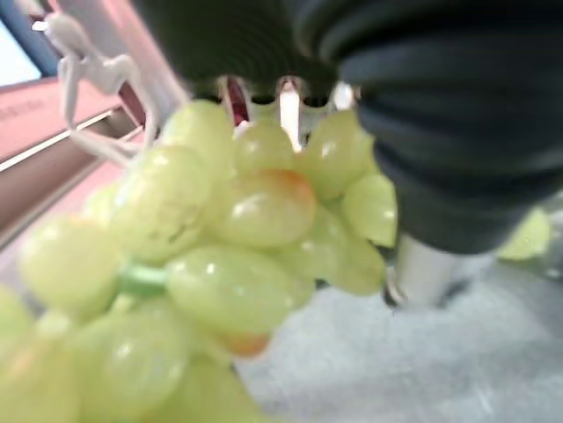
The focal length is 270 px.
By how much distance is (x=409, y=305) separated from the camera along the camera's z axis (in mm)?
82

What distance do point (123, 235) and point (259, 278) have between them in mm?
41

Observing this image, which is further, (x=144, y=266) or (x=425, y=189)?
(x=144, y=266)

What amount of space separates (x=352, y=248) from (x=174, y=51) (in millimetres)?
79

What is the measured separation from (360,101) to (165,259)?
67 mm

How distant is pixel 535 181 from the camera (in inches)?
1.73

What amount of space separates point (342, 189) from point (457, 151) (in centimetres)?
4.8

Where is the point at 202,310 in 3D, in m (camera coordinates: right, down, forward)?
(-0.025, 0.024, 0.082)

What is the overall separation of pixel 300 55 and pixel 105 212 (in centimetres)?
7.4

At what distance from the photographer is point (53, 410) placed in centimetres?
6.2

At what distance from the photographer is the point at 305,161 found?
0.094m

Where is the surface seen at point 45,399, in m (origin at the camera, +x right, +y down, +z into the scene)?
(-0.055, 0.039, 0.062)

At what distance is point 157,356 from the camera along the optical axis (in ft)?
0.241

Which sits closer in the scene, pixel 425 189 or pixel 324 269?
pixel 425 189

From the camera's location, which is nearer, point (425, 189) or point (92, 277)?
point (425, 189)

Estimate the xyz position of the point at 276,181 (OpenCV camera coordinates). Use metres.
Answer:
(-0.003, -0.014, 0.084)

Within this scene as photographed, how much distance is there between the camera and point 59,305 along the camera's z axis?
0.081 metres

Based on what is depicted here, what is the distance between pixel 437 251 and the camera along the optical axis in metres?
0.062

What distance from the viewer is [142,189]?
3.02 inches

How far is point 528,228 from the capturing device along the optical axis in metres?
0.088

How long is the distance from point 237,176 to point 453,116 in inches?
2.42
